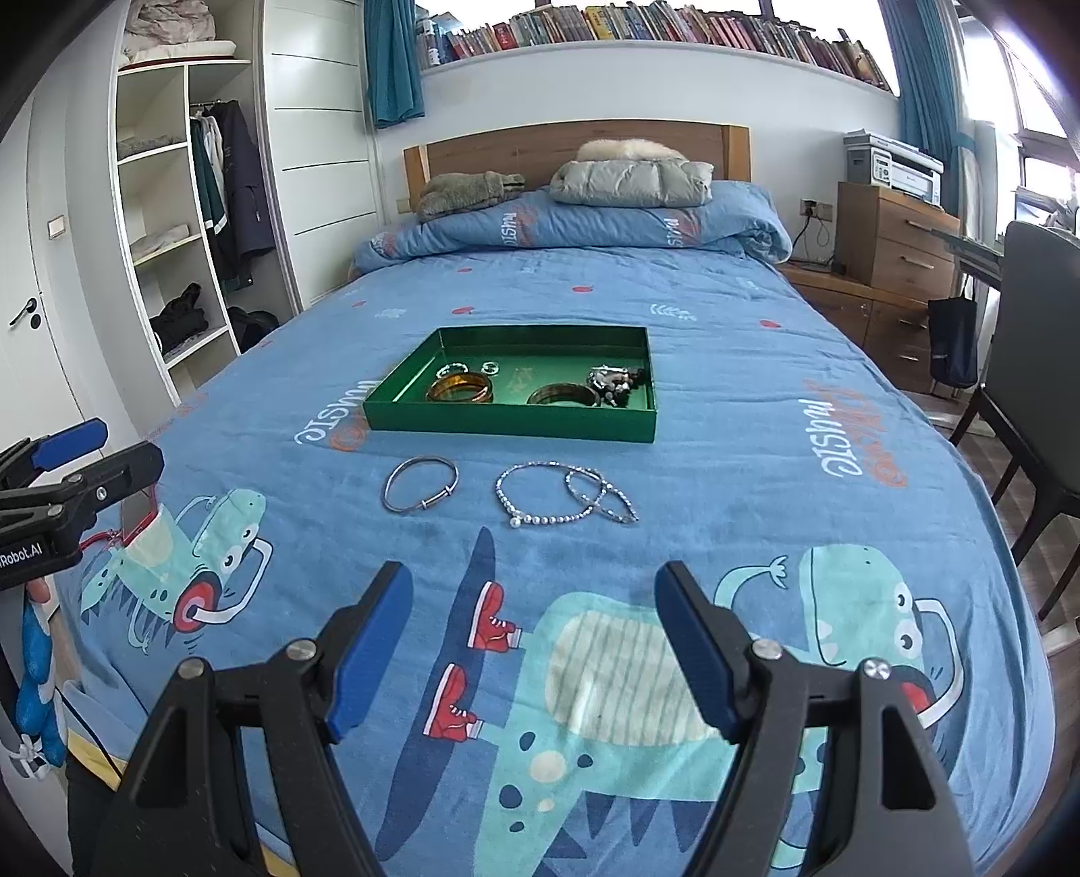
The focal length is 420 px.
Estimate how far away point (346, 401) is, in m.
0.499
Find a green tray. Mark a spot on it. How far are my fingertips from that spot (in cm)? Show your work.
Where the fingertips would meet: pixel (537, 568), depth ~ 12.9 cm
Green tray: pixel (534, 357), depth ~ 53.8 cm
Ahead = object depth - fingertip depth = 53.8 - 12.9 = 40.9 cm
Right of the fingertips ~ -0.1 cm
Down from the fingertips ~ -16.4 cm
Total distance = sqrt(ahead**2 + right**2 + down**2) = sqrt(40.9**2 + (-0.1)**2 + (-16.4)**2) = 44.1 cm
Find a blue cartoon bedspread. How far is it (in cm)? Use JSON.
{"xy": [534, 732], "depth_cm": 19.0}
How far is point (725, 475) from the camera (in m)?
0.329
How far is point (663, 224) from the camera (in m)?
1.143
